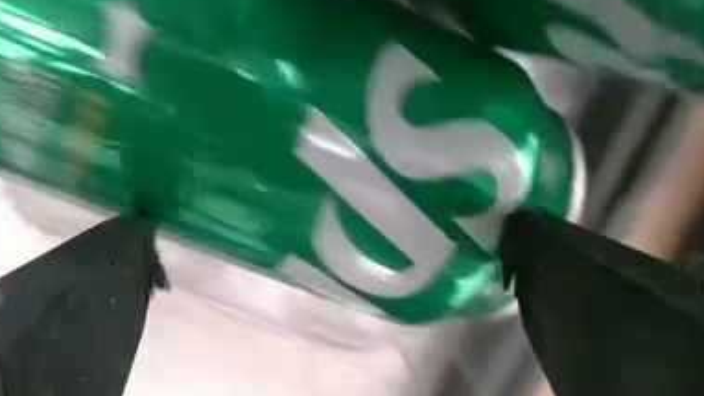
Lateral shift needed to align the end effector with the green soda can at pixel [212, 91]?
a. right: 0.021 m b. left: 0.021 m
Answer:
b
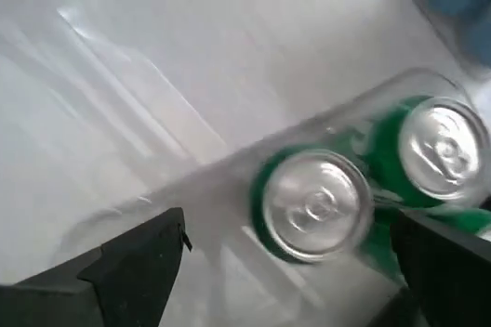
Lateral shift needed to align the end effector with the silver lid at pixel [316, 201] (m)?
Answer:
Right: 0.017 m
